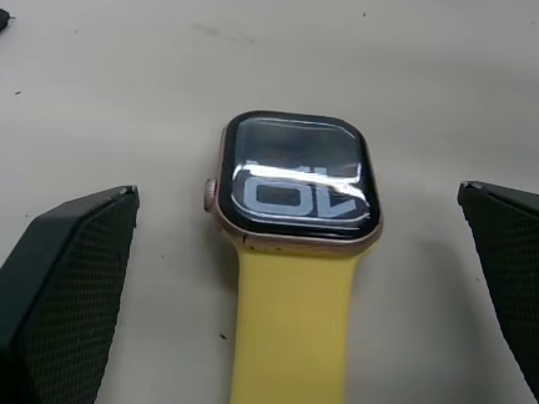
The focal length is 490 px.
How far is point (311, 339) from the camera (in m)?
0.09
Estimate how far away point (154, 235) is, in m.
0.12
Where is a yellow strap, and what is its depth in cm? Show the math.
Position in the image: (291, 349)
Edge pixels: (235, 351), (345, 359)
Span in the image = √((345 - 235)² + (359 - 351)²) = 110 px
Real span ≈ 2.0 cm
Depth = focal length × real span / span in the image = 490 × 2.0 / 110 = 8.9 cm
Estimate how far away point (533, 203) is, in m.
0.08
